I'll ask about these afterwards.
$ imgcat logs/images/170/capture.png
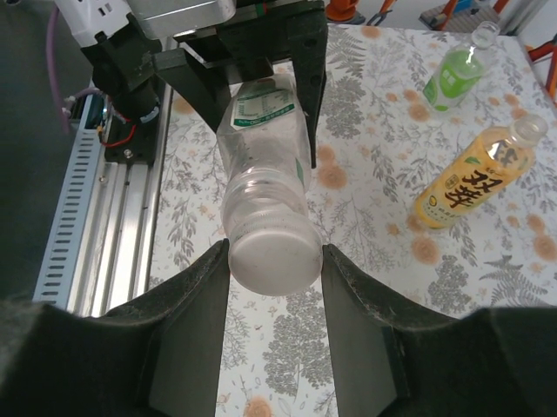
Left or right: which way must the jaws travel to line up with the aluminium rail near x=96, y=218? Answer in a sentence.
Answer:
For the aluminium rail near x=96, y=218, it's left.
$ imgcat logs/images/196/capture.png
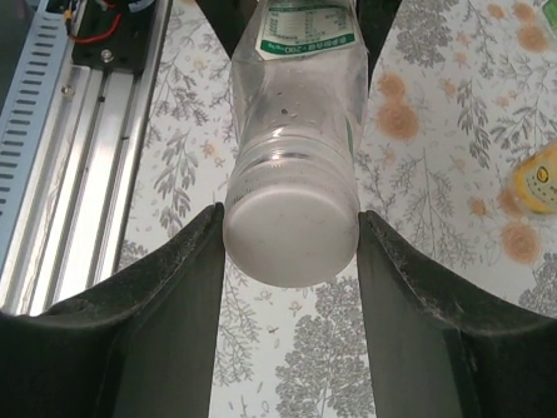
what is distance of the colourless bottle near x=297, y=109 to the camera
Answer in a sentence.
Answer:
It's 0.17 m away.
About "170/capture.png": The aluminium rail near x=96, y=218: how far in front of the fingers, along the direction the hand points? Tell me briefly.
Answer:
Approximately 0.20 m.
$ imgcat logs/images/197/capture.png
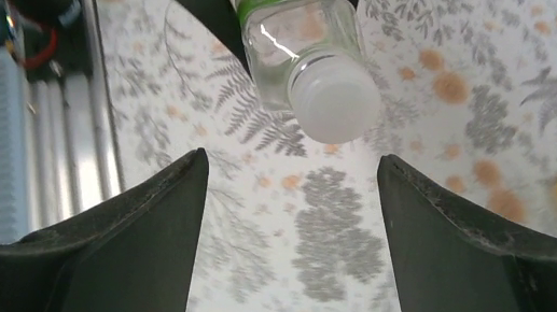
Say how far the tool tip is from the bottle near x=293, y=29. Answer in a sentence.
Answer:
I'd put it at 0.06 m.
